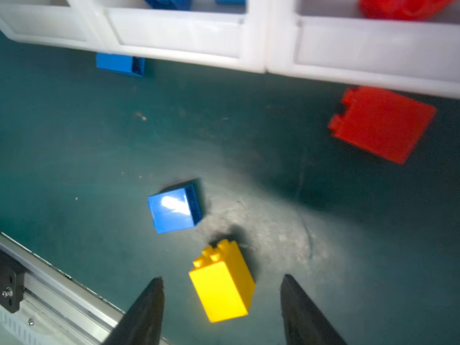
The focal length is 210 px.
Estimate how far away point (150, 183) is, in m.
0.197
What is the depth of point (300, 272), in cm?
16.1
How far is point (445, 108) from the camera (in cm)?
12.2
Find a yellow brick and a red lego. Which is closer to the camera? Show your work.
Yellow brick: pixel (221, 278), depth ≈ 14.9 cm
Red lego: pixel (383, 123), depth ≈ 12.1 cm
Comparison: 12.1 < 14.9
Closer to the camera: red lego
